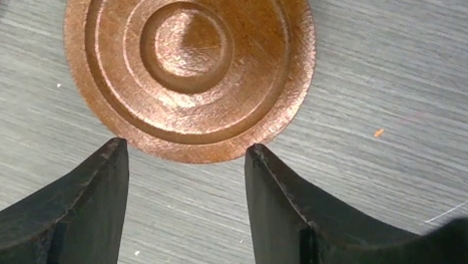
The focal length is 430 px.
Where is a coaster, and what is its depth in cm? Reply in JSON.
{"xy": [188, 26], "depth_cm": 18.5}
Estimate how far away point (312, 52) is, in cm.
17.6
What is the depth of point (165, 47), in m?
0.19
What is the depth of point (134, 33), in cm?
18.8
